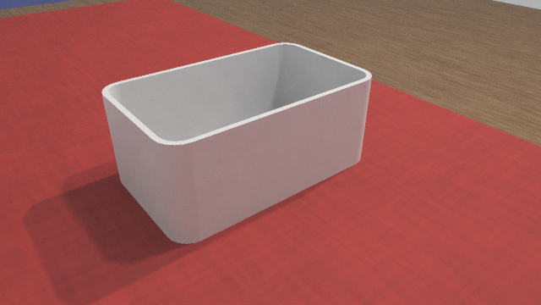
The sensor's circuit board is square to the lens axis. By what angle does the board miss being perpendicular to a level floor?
Roughly 32 deg.
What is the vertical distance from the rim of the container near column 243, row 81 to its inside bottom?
Roughly 6 cm.
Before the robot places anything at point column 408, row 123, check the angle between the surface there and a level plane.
Roughly 0 deg.
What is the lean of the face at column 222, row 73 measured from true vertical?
Roughly 0 deg.
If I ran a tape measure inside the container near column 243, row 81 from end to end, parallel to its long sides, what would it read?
Roughly 14 cm.
